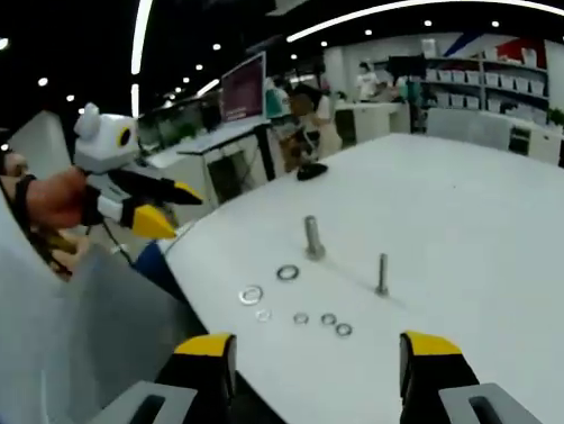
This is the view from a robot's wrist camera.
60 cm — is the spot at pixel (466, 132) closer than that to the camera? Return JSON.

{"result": false}

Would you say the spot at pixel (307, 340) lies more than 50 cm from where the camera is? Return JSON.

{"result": false}

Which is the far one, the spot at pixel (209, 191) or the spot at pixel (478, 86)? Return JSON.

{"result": "spot at pixel (478, 86)"}

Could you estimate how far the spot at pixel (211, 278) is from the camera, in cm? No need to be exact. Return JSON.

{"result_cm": 38}

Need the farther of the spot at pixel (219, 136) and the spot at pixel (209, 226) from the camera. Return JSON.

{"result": "spot at pixel (219, 136)"}

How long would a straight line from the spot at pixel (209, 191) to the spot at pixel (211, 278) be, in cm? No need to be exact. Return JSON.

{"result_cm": 200}

